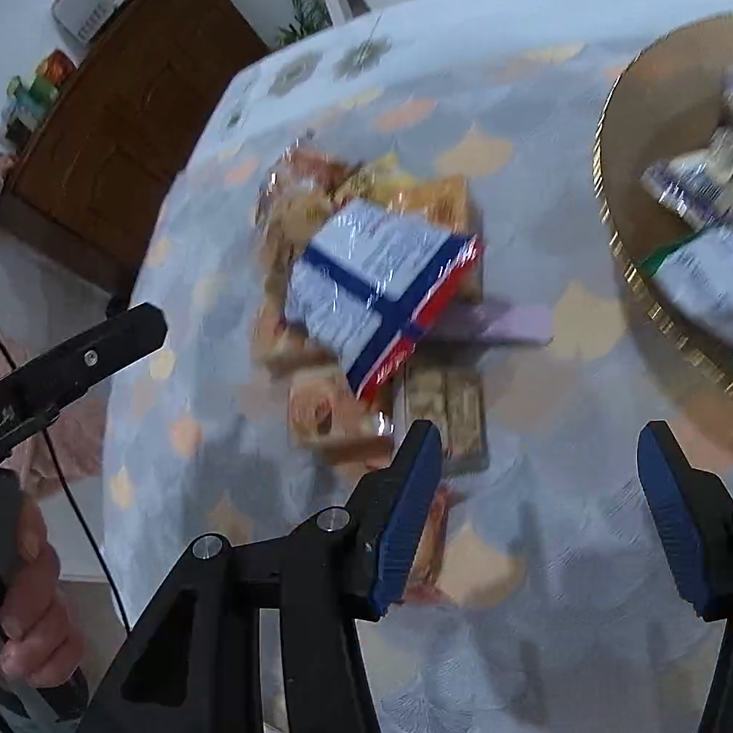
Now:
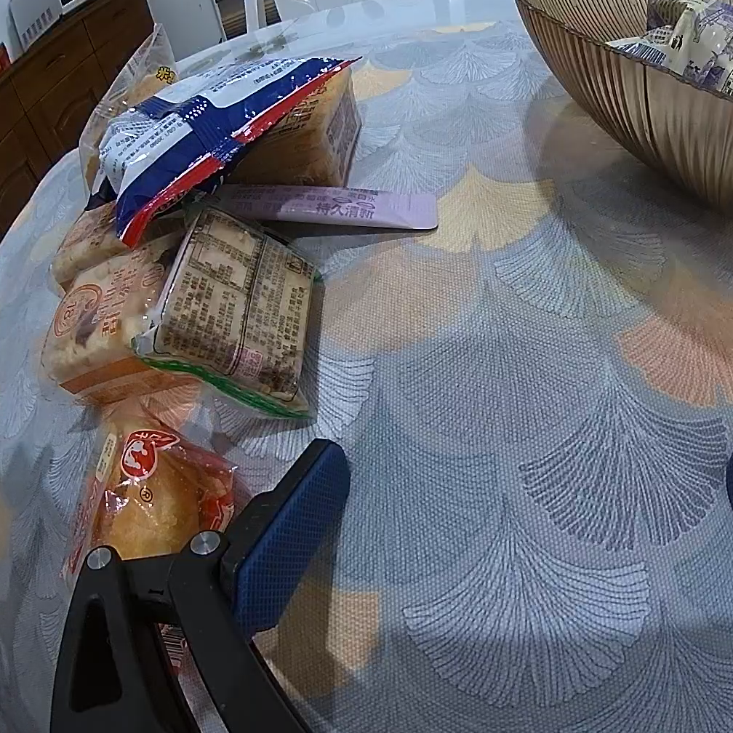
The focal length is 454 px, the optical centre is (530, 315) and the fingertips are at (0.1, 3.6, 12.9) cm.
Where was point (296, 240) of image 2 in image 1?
[458, 355]
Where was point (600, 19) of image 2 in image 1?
[670, 121]
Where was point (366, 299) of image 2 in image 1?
[511, 395]
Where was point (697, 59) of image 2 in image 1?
out of view
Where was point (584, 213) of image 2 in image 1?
[650, 332]
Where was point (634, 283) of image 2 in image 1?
[674, 392]
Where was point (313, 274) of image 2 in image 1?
[475, 381]
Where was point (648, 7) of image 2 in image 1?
[717, 102]
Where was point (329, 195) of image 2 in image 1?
[476, 318]
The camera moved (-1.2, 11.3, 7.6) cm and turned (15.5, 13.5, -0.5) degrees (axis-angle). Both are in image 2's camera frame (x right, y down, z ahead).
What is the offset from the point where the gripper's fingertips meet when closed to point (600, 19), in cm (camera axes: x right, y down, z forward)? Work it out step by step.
Match in image 1: (670, 121)
Lens distortion: too large to triangulate
Depth ≈ 21.3 cm
Right of the camera ≈ 3.9 cm
Down from the camera ≈ -16.6 cm
From the fingertips = (right, down, depth) - fingertips = (3.9, -16.6, 21.3) - (0.1, 3.6, 12.9) = (3.8, -20.2, 8.4) cm
Is that point where the fingertips would close? no
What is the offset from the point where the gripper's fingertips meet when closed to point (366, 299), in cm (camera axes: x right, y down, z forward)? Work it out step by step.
Match in image 1: (511, 395)
Lens distortion: small
With the camera's turn undone = (511, 395) rotated by (-15.5, -13.5, 0.5) degrees = (392, 538)
Shift in y = 538 - 299 = 239 px
Pixels from centre = 538 - 315 = 223 px
Depth = (focal length * move down - pixels from centre * move ahead) / shift = (454 * 11.3 - 223 * 7.6) / 239 = (5130.2 - 1694.8) / 239 = 3435.4 / 239 = 14.4 cm
Right of the camera ≈ -5.4 cm
Down from the camera ≈ -0.5 cm
From the fingertips = (right, down, depth) - fingertips = (-5.4, -0.5, 14.4) - (0.1, 3.6, 12.9) = (-5.5, -4.1, 1.5) cm
Is that point where the fingertips would close? no
